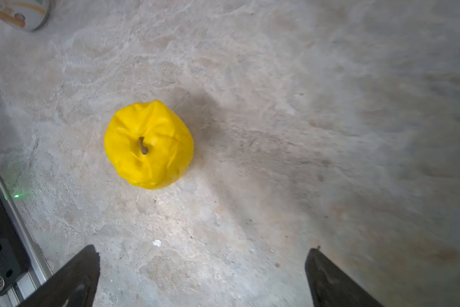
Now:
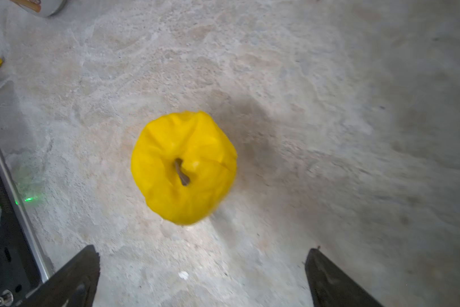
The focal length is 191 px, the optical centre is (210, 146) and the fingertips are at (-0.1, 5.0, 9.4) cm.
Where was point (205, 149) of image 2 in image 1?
[159, 127]
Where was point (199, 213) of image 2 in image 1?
[157, 176]
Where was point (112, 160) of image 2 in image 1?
[92, 151]
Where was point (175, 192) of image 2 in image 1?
[138, 161]
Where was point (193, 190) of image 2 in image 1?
[151, 158]
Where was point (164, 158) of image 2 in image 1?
[130, 137]
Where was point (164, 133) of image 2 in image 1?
[129, 118]
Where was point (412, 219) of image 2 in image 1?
[326, 177]
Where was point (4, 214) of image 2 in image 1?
out of view
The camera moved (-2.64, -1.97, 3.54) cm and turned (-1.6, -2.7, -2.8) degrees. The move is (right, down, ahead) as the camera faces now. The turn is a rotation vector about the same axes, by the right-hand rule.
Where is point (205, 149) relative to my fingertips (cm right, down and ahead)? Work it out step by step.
Match in image 1: (159, 127)
Lens distortion: small
With the camera's turn undone = (159, 127) rotated by (1.6, 2.7, 2.8) degrees = (169, 120)
Shift in x = 169 - 205 = -36 px
Pixels from centre = 169 - 210 = -41 px
Depth = (focal length · move right - pixels from centre · move ahead) / shift = (191 · (-2.64) - (-41) · 3.54) / (-36) = (-504.24 - (-145.14)) / (-36) = -359.1 / (-36) = 10.0 cm
Right of the camera = (x - centre x) · depth / focal length = (205 - 210) · 10.0 / 191 = -0.3 cm
Down from the camera = (y - centre y) · depth / focal length = (149 - 146) · 10.0 / 191 = 0.2 cm
Offset = (right, down, depth) - fingertips = (-0.3, 0.2, 10.0) - (-0.1, 5.0, 9.4) = (-0.2, -4.8, 0.6) cm
Would closing now pinch that exact spot? no
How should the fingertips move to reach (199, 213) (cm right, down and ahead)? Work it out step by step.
Match in image 1: (157, 176)
Lens distortion: small
With the camera's turn undone = (157, 176) rotated by (1.6, 2.7, 2.8) degrees = (166, 168)
Shift in y = 168 - 213 = -45 px
Pixels from centre = 168 - 146 = 22 px
Depth = (focal length · move down - pixels from centre · move ahead) / shift = (191 · (-1.97) - 22 · 3.54) / (-45) = (-376.27 - 77.88) / (-45) = -454.15 / (-45) = 10.1 cm
Right of the camera ≈ -0.5 cm
Down from the camera ≈ 3.3 cm
Offset = (right, down, depth) - fingertips = (-0.5, 3.3, 10.1) - (-0.1, 5.0, 9.4) = (-0.4, -1.7, 0.7) cm
Would closing now pinch that exact spot? maybe
